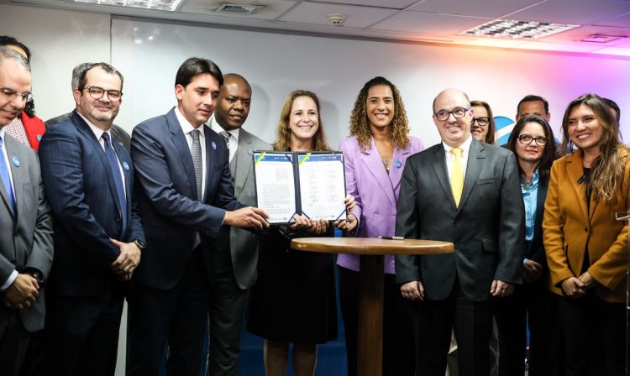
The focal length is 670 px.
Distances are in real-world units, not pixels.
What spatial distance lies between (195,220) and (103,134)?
0.63m

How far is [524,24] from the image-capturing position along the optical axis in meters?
5.66

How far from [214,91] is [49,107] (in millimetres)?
2158

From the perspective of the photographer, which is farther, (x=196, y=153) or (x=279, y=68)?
(x=279, y=68)

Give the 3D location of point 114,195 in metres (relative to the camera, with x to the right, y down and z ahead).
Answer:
(-0.99, 0.04, 3.30)

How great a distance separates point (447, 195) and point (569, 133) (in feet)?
2.91

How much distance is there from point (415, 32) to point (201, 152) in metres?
2.92

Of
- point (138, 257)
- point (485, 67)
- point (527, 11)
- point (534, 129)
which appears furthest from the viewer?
point (485, 67)

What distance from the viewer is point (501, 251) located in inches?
146

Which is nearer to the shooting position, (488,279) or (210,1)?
(488,279)

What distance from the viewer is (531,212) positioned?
421 cm

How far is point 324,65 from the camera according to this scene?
6.00 meters

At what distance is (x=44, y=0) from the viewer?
494 centimetres

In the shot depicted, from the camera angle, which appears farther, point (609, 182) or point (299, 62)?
point (299, 62)

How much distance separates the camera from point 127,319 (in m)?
5.25

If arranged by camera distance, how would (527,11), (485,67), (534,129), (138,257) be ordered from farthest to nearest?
1. (485,67)
2. (527,11)
3. (534,129)
4. (138,257)

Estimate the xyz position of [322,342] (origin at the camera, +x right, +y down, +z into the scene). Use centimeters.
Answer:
(4, 92, 397)

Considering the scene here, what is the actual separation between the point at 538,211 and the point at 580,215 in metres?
0.40

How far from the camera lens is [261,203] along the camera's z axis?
3.66 meters

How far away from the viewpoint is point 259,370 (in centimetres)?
536

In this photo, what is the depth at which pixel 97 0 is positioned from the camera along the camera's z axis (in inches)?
194

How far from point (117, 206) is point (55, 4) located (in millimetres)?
2502

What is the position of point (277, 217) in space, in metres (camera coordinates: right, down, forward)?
(-0.21, 0.16, 3.68)
